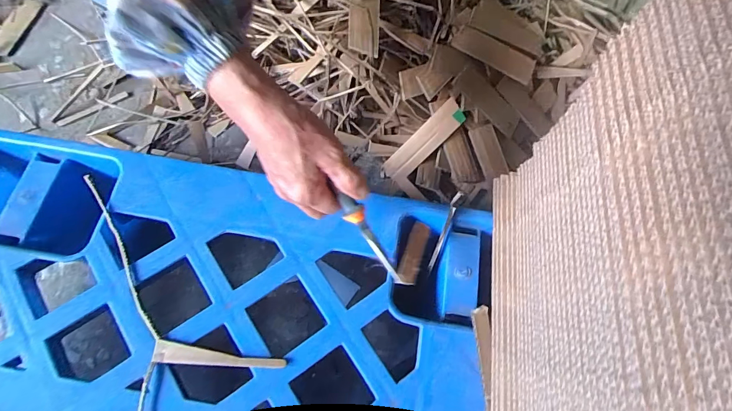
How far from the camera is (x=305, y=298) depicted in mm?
510

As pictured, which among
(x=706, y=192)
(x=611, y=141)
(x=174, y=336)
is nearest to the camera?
(x=706, y=192)

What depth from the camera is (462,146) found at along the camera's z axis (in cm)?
55.4

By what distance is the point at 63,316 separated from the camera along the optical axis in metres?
0.355

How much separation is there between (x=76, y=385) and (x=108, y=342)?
15.6cm

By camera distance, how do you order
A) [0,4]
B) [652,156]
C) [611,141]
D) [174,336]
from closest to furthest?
[652,156]
[611,141]
[174,336]
[0,4]

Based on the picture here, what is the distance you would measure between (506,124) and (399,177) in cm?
18.0

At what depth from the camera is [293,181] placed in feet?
0.968

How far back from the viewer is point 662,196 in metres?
0.167

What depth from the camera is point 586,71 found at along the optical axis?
0.605 m

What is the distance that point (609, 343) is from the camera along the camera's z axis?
0.201 meters

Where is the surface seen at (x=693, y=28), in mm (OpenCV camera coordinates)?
(137, -74, 156)

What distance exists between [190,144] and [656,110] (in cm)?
52.0

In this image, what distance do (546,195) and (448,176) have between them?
28.0 cm

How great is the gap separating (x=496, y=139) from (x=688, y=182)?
41.2 cm

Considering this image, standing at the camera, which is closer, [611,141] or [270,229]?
[611,141]

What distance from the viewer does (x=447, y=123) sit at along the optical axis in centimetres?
55.2

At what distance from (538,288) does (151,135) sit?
563 mm

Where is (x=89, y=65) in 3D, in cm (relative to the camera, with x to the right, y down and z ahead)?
(-45.6, -23.2, 61.7)

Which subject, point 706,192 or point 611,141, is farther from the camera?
point 611,141

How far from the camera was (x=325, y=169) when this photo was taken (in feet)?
0.971

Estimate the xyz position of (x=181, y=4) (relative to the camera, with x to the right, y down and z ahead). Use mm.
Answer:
(-114, -125, 232)

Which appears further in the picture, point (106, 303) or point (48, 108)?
point (48, 108)
